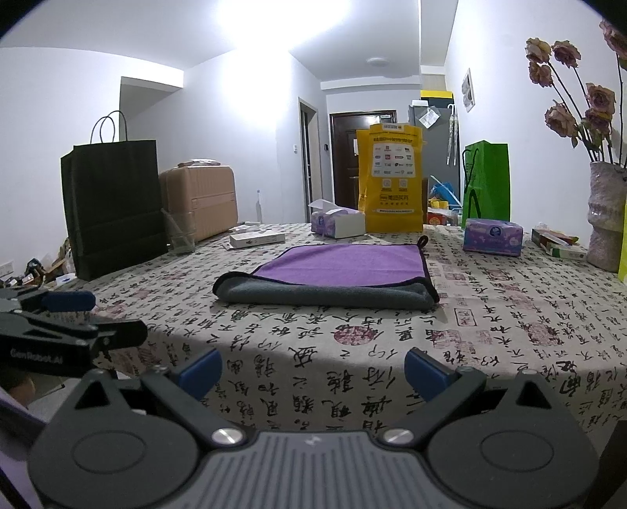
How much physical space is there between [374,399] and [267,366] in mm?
104

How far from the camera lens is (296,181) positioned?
362.2 centimetres

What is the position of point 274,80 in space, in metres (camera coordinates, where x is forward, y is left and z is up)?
(2.762, 0.477, 2.330)

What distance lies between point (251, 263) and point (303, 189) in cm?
352.5

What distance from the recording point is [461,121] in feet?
8.116

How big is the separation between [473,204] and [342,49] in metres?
3.628

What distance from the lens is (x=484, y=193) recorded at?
2.150 ft

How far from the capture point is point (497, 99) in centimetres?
127.3

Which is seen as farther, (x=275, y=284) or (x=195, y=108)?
(x=195, y=108)

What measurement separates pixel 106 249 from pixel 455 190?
3297 mm

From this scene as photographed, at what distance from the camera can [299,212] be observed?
381.0 cm

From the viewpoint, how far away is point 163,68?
2.531 m

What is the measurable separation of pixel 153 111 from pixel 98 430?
180.11 inches

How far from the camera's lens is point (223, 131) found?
119.87 inches

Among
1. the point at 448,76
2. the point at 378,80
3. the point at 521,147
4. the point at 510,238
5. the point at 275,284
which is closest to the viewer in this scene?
the point at 275,284

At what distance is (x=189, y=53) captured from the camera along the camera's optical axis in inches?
96.40

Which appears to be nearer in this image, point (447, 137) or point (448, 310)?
point (448, 310)

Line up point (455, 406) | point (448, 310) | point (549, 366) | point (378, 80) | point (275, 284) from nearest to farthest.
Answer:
1. point (455, 406)
2. point (549, 366)
3. point (448, 310)
4. point (275, 284)
5. point (378, 80)

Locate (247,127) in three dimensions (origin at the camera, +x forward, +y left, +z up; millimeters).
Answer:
(2964, 799, 1795)

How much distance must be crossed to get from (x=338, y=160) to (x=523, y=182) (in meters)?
4.094

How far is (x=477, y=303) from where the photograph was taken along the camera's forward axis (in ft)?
1.097

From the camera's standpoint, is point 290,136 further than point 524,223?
Yes

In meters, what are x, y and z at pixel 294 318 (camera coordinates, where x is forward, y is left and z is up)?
(0.335, 0.025, -0.042)
